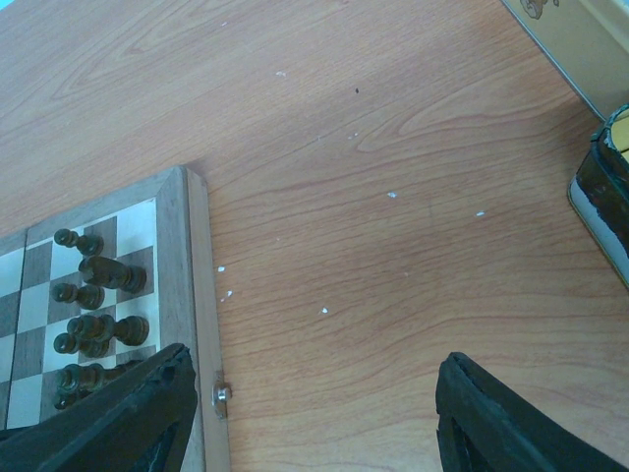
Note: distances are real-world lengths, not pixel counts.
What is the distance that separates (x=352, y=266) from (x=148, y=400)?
15.5cm

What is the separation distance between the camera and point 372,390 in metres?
0.193

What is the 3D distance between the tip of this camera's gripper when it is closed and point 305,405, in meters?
0.122

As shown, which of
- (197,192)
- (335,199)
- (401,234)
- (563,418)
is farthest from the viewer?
(197,192)

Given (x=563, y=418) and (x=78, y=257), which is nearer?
(x=563, y=418)

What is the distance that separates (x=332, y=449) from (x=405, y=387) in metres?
0.048

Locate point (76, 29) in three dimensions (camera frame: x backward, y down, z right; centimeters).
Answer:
(-40.0, -21.5, -25.0)

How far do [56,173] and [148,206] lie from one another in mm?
156

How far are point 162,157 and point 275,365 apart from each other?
182mm

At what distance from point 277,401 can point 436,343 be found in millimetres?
91

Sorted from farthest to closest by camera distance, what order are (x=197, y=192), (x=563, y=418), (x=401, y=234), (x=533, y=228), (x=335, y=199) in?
(x=197, y=192)
(x=335, y=199)
(x=401, y=234)
(x=533, y=228)
(x=563, y=418)

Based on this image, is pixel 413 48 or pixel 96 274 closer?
pixel 96 274

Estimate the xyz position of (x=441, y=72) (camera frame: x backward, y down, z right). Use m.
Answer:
(-0.230, -0.097, 0.077)

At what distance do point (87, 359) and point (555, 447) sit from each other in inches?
9.99

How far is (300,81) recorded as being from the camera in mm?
268

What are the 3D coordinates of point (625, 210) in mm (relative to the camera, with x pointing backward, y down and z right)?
(-144, -9, 118)

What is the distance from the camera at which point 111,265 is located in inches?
8.47

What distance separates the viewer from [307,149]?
0.249 metres

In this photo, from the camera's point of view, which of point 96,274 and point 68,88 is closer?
point 96,274

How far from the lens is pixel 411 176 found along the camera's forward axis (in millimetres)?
218

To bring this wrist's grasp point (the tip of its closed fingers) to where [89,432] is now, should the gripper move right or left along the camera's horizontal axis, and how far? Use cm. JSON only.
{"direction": "left", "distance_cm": 3.4}

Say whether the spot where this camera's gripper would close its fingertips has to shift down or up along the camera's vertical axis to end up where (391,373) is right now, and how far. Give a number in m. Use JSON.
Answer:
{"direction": "down", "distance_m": 0.037}

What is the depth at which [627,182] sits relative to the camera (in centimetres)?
13.4

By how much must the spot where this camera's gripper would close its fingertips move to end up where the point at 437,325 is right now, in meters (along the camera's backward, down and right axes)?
(-0.095, 0.013, 0.060)

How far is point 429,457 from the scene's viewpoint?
17.5 centimetres

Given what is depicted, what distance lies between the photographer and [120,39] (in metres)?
0.365

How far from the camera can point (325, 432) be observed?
19.5 cm
